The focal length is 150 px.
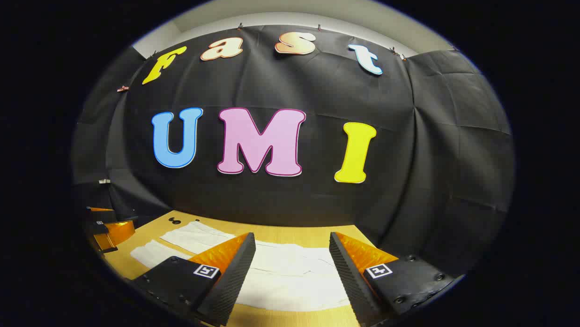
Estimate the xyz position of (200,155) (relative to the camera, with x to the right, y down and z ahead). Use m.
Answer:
(-0.380, -0.040, 0.559)

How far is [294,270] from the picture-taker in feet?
1.19

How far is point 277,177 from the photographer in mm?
613

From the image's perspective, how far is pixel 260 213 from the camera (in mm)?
655

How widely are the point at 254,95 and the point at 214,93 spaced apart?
17.7 cm

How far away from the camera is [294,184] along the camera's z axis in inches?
24.79

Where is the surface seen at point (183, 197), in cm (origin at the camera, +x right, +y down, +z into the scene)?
(-53.9, 19.1, 60.3)

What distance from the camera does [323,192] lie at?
25.71 inches

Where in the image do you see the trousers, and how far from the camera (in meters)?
(293, 277), 0.323 meters

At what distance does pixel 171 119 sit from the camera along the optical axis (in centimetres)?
49.3

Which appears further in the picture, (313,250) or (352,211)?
(352,211)

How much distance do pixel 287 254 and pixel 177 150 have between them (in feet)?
2.22

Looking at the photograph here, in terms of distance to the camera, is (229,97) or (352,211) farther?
(352,211)

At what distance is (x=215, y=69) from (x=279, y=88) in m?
0.32

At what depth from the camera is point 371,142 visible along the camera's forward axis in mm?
619

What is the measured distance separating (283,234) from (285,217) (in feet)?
0.30

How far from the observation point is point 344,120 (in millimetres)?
584

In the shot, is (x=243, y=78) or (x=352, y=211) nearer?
(x=243, y=78)
